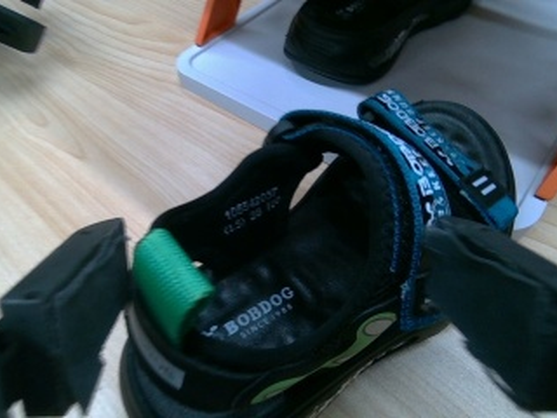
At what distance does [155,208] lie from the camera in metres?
0.203

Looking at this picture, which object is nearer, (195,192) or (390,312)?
(390,312)

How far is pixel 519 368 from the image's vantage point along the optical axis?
0.222ft

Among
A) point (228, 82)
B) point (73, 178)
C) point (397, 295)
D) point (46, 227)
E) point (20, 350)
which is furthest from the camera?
point (228, 82)

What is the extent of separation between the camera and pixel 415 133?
0.134 m

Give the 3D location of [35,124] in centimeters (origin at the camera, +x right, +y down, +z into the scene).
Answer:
(-16.6, -5.8, 24.4)

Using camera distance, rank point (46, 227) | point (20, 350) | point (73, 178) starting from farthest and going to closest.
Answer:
point (73, 178), point (46, 227), point (20, 350)

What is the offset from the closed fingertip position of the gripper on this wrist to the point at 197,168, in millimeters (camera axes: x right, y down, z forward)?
(-47, -31, 108)

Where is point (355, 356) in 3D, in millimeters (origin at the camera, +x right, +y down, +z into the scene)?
(24, 46, 121)

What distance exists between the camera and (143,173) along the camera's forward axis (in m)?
0.218

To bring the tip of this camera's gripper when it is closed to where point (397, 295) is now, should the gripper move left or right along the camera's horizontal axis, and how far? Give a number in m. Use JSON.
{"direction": "right", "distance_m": 0.030}

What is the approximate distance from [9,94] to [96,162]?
11.3 cm

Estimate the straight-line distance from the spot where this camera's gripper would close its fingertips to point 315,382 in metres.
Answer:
0.048

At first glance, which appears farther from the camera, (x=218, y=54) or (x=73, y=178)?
(x=218, y=54)

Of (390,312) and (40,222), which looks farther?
(40,222)

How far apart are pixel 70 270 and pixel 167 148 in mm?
176

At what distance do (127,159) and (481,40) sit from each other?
0.258m

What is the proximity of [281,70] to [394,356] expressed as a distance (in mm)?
193

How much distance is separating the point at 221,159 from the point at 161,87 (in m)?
0.087

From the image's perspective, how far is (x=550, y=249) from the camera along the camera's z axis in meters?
0.190

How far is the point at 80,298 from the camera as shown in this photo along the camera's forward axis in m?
0.063

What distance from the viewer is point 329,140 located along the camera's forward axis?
106mm

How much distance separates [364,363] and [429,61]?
0.217 metres

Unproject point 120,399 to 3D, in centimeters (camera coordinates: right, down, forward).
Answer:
(-6.3, 7.6, 14.5)

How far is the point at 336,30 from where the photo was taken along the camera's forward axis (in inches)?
9.35

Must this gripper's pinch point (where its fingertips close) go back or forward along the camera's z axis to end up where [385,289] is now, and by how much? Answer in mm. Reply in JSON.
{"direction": "back", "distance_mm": 19}

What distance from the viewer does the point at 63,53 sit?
0.295 m
